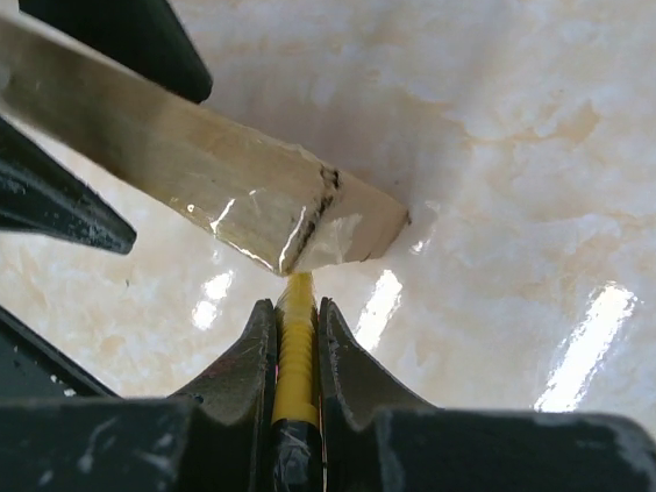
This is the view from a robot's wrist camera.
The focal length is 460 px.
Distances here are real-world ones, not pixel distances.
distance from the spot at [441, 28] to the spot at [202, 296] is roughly 211 millimeters
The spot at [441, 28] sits 243 millimeters from the camera.
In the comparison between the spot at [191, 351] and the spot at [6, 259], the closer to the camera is the spot at [191, 351].
